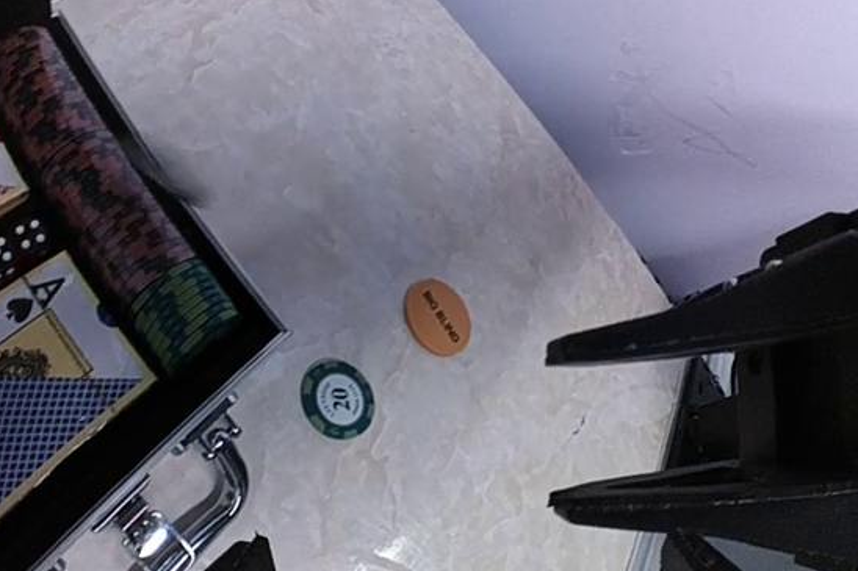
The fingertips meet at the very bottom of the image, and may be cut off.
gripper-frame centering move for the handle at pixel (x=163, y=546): Left by 4.4 in, down by 2.9 in.
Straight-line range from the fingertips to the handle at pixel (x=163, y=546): 5.7 in.
